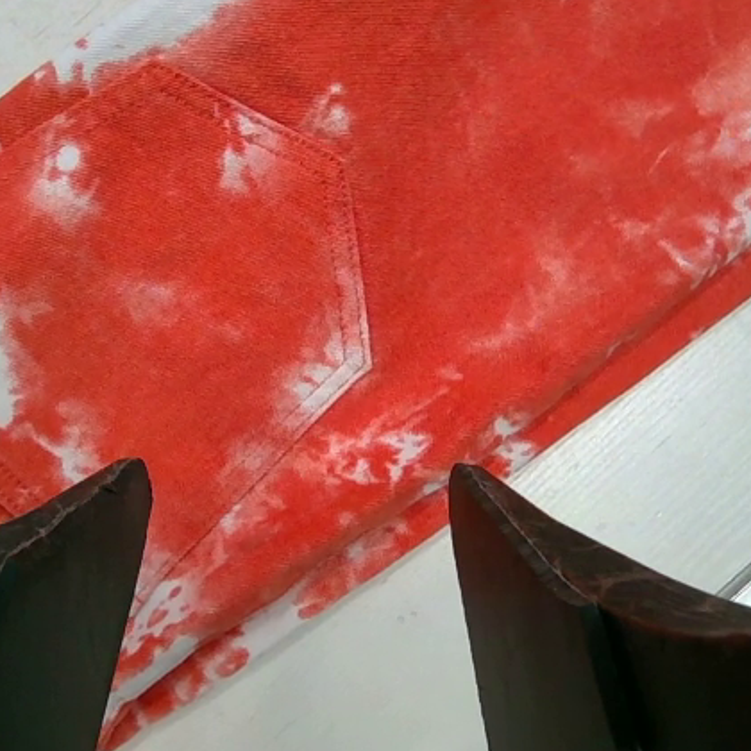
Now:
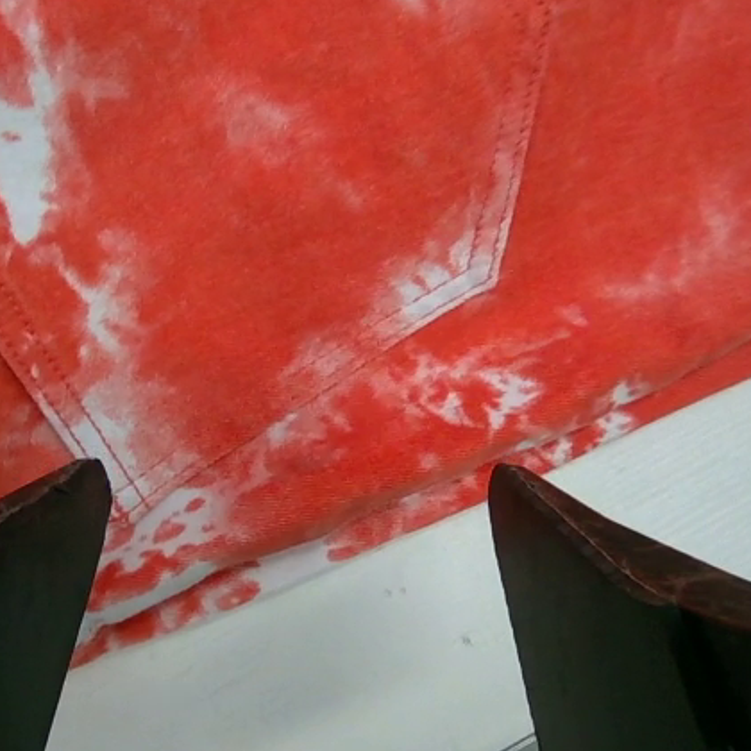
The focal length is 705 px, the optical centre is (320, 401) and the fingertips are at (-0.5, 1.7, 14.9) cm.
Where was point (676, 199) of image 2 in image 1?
[514, 258]
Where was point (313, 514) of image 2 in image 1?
[262, 580]
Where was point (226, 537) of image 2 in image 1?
[197, 612]
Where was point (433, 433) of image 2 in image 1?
[348, 495]
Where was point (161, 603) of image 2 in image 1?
[167, 677]
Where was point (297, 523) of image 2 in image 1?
[250, 590]
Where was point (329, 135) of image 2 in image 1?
[204, 293]
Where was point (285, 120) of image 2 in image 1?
[169, 292]
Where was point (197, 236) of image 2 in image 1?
[128, 390]
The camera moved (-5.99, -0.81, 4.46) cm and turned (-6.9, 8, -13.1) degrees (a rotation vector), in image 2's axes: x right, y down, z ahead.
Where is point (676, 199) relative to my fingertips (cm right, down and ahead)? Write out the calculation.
In image 1: (514, 258)
Lens distortion: small
Corrected for the turn = (514, 258) rotated by (6.9, -8, 13.1) degrees = (453, 211)
Disparity in x = 453 - 676 = -223 px
Pixels from centre = 453 - 320 = 133 px
Depth = (focal length · move right - pixels from centre · move ahead) / disparity = (705 · (-5.99) - 133 · 4.46) / (-223) = (-4222.95 - 593.18) / (-223) = -4816.13 / (-223) = 21.6 cm
Right of the camera = (x - centre x) · depth / focal length = (676 - 320) · 21.6 / 705 = 10.9 cm
Down from the camera = (y - centre y) · depth / focal length = (199 - 401) · 21.6 / 705 = -6.2 cm
From the fingertips = (right, down, depth) - fingertips = (10.9, -6.2, 21.6) - (-0.5, 1.7, 14.9) = (11.4, -7.9, 6.7) cm
Between the fingers? no
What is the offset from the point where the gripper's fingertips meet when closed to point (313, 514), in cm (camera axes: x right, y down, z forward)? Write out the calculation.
In image 1: (262, 580)
Lens distortion: small
Corrected for the turn = (262, 580) rotated by (6.9, -8, 13.1) degrees = (134, 467)
Disparity in x = 134 - 313 = -179 px
Pixels from centre = 134 - 320 = -186 px
Depth = (focal length · move right - pixels from centre · move ahead) / disparity = (705 · (-5.99) - (-186) · 4.46) / (-179) = (-4222.95 - (-829.56)) / (-179) = -3393.39 / (-179) = 19.0 cm
Right of the camera = (x - centre x) · depth / focal length = (313 - 320) · 19.0 / 705 = -0.2 cm
Down from the camera = (y - centre y) · depth / focal length = (514 - 401) · 19.0 / 705 = 3.0 cm
From the fingertips = (right, down, depth) - fingertips = (-0.2, 3.0, 19.0) - (-0.5, 1.7, 14.9) = (0.3, 1.3, 4.1) cm
Between the fingers? no
